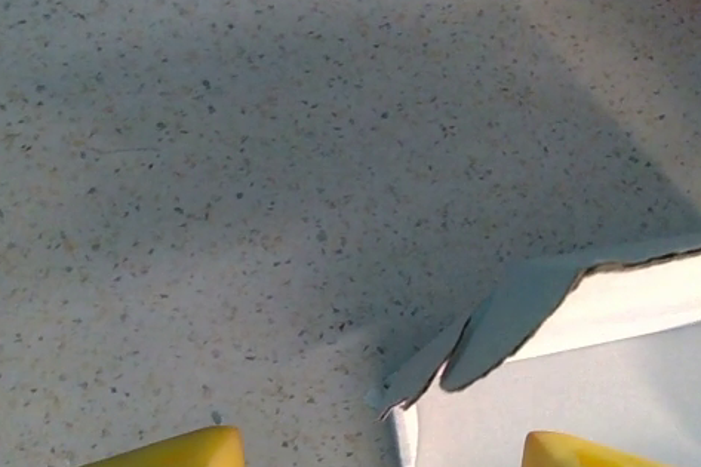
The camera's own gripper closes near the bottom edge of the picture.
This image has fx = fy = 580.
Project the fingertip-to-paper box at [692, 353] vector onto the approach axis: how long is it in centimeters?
Roughly 14.9 centimetres.

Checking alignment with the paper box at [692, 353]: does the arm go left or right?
I'm going with right.

